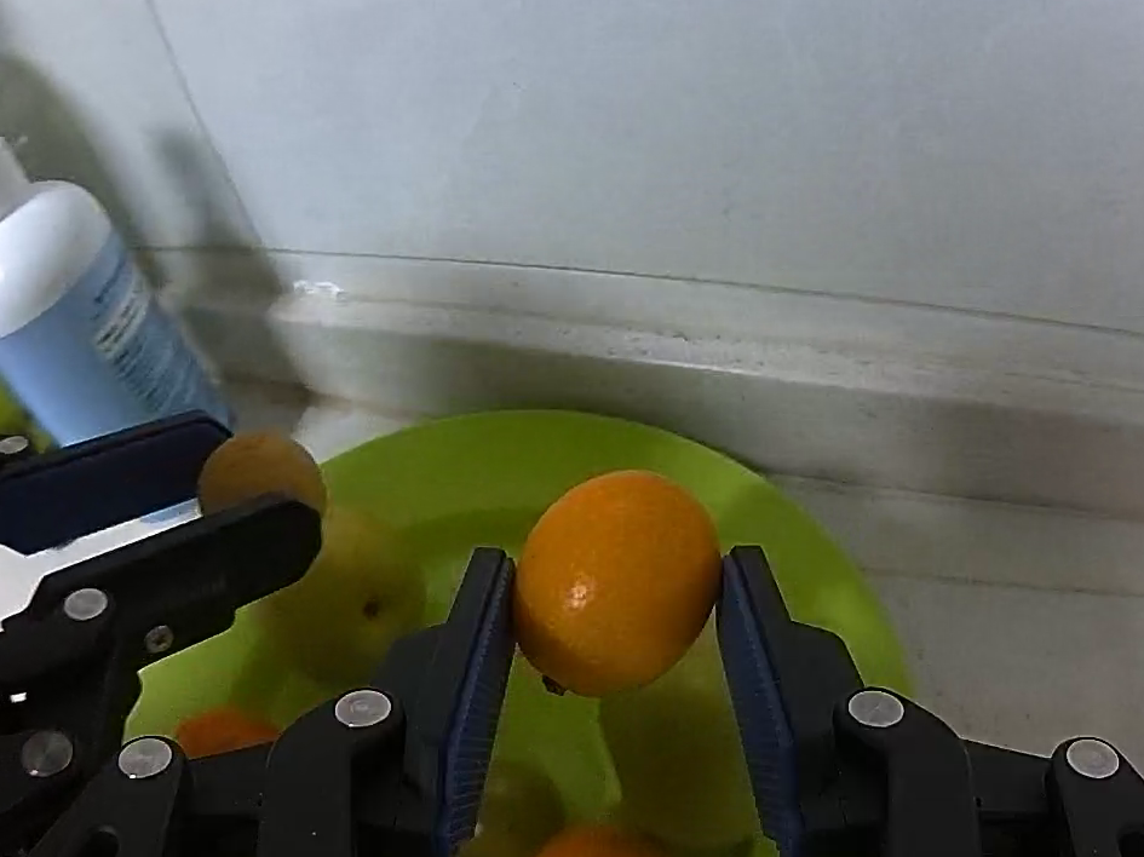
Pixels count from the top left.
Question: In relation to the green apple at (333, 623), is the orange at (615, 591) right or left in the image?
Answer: right

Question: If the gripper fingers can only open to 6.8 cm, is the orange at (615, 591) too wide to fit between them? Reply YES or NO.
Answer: NO

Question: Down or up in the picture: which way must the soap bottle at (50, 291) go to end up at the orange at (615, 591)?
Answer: down

